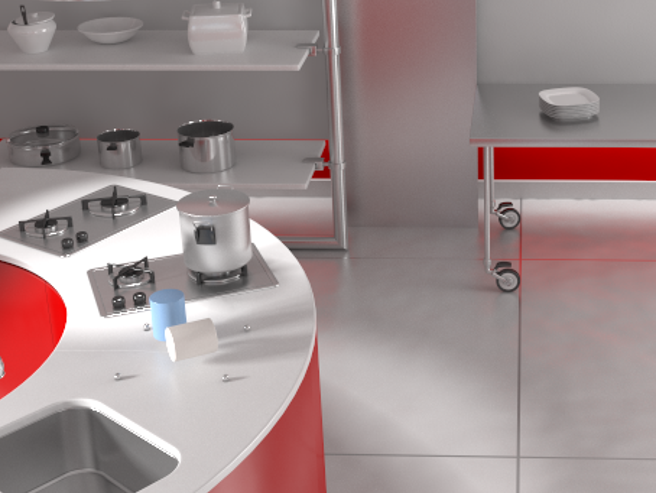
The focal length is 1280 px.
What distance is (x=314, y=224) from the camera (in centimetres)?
596

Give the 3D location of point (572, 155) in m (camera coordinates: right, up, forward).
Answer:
(1.16, 0.43, 6.00)

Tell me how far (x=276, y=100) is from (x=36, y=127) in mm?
1040

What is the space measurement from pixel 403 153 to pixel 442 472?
198 centimetres

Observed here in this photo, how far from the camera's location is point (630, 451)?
4.13 metres

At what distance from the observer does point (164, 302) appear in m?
3.06

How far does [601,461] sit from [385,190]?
2.06m

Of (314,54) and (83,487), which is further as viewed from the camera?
(314,54)

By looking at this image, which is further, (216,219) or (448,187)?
(448,187)

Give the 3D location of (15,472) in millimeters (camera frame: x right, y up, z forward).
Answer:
(-667, -482, 2887)

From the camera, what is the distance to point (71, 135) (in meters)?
5.70

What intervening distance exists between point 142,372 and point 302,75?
292 cm

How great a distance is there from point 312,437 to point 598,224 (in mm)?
3004

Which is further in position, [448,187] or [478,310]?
[448,187]

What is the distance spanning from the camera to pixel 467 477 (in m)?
4.06

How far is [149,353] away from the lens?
309cm

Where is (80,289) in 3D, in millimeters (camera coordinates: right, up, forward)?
(-637, -109, 3428)

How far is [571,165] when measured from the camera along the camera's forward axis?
602 cm

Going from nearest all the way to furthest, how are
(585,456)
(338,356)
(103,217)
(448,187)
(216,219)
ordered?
(216,219), (103,217), (585,456), (338,356), (448,187)

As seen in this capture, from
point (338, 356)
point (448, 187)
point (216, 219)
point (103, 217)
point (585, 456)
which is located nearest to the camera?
point (216, 219)

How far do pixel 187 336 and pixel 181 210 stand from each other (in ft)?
1.59

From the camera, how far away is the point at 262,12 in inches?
221

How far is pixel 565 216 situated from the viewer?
589 cm
